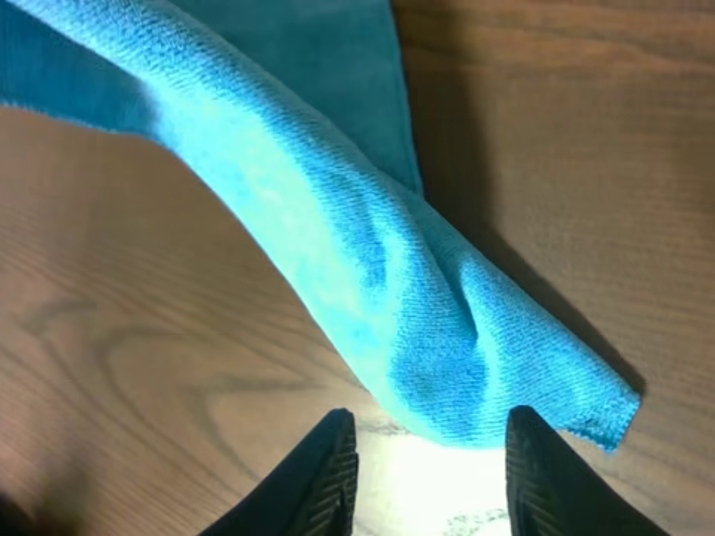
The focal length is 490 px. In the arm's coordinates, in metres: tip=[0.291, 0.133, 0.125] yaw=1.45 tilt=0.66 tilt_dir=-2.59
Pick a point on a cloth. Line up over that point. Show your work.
Cloth: pixel (255, 82)
Spot straight below the gripper: (546, 368)
Gap right in the image: about -0.102 m
Gap up in the image: about 0.115 m
Image right, in the arm's axes = (cos(yaw), sin(yaw)) = (cos(1.45), sin(1.45)) = (0.121, 0.993)
Image up, in the arm's axes = (-sin(yaw), cos(yaw)) = (-0.993, 0.121)
Move = gap right * image right + gap up * image up = -0.102 * (0.121, 0.993) + 0.115 * (-0.993, 0.121) = (-0.127, -0.087) m
Goal = tip + move = (0.291, 0.133) + (-0.127, -0.087) = (0.164, 0.046) m
Distance to move = sqrt((-0.127)^2 + (-0.087)^2) = 0.154 m
Lined up before moving (within 0.02 m)? 0.154 >= 0.02, so no
